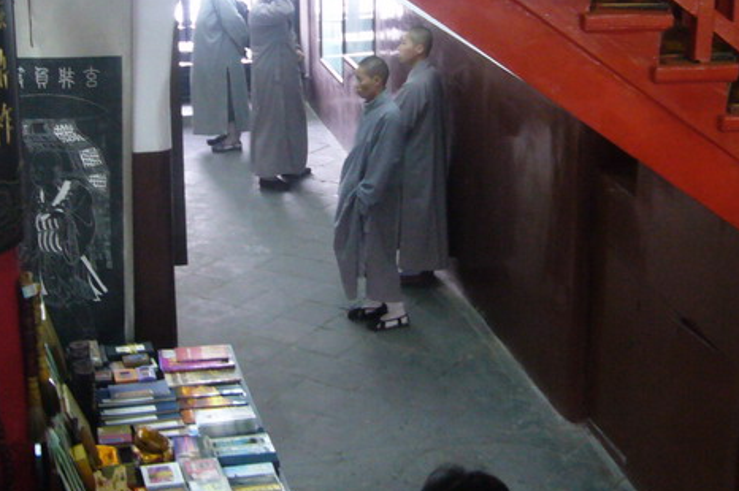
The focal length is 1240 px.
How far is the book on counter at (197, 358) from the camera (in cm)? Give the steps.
Opposite edges: (158, 362), (235, 356)
Physical span: about 34.9 cm
Span in the image = sqrt((235 - 158)^2 + (362 - 356)^2) = 77 px
Distance = focal length * physical span / span in the image = 1240 * 34.9 / 77 = 562.0 cm
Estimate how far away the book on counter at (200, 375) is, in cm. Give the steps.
Opposite edges: (165, 380), (241, 373)
Physical span: about 33.5 cm
Span in the image = sqrt((241 - 165)^2 + (380 - 373)^2) = 76 px
Distance = focal length * physical span / span in the image = 1240 * 33.5 / 76 = 546.6 cm
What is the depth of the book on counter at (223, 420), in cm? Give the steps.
Opposite edges: (194, 424), (260, 420)
Physical span: about 27.2 cm
Span in the image = sqrt((260 - 194)^2 + (424 - 420)^2) = 66 px
Distance = focal length * physical span / span in the image = 1240 * 27.2 / 66 = 511.0 cm
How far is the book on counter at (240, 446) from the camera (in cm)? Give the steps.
Opposite edges: (214, 456), (275, 447)
Physical span: about 23.9 cm
Span in the image = sqrt((275 - 214)^2 + (456 - 447)^2) = 62 px
Distance = focal length * physical span / span in the image = 1240 * 23.9 / 62 = 478.0 cm
